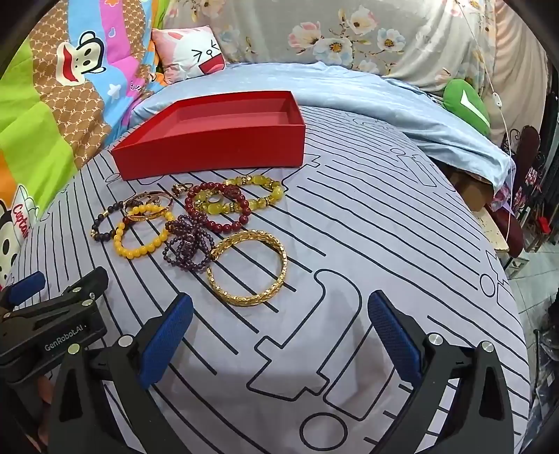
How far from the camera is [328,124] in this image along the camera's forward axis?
346 mm

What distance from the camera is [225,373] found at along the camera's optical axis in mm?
101

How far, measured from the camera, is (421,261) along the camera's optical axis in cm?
15.1

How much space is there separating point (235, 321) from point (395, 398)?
111 millimetres

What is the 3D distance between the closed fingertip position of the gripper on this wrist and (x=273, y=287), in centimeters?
0.9

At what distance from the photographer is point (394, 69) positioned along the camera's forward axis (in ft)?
2.726

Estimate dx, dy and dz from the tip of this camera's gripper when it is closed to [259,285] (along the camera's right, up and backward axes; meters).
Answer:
(-0.015, 0.003, -0.013)

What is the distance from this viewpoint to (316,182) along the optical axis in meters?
0.218

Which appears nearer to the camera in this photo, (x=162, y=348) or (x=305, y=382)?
(x=162, y=348)

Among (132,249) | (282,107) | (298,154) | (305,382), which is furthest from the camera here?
(282,107)

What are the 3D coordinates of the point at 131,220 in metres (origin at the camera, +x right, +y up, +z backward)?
(-0.143, 0.014, -0.171)

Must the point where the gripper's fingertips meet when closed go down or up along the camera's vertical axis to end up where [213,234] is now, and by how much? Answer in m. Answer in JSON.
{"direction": "up", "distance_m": 0.037}

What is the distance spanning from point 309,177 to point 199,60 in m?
0.981

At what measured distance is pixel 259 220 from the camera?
18.3 centimetres

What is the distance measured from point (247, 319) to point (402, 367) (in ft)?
0.303

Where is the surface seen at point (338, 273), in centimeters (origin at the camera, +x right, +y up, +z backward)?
(4.1, -2.7, -14.8)

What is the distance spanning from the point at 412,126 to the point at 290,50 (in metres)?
0.897

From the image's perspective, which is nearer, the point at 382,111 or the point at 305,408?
the point at 305,408

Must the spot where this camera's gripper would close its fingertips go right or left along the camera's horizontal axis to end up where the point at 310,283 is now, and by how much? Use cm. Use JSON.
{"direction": "right", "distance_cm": 1.9}

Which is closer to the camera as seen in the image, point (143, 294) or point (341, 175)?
point (143, 294)

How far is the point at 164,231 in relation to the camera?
168 mm

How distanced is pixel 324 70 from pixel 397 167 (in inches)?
37.69

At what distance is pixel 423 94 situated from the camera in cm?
80.8

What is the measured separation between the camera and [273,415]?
85 mm

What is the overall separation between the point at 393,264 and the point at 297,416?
126mm

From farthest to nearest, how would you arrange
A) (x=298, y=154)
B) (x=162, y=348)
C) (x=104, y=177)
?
(x=104, y=177) → (x=298, y=154) → (x=162, y=348)

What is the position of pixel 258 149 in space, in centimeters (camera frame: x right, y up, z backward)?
(-2.3, 9.0, -21.6)
